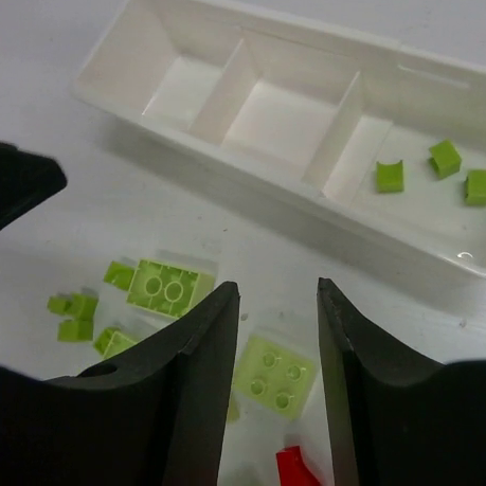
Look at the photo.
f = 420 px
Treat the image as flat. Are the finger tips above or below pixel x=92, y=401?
above
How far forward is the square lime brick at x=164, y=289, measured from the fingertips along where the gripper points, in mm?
63 mm
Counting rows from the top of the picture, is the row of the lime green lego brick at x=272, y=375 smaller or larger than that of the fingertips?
larger
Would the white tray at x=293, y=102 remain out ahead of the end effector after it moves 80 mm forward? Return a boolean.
true
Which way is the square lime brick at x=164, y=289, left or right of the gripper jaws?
left
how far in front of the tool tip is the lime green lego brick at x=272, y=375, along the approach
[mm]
8 mm
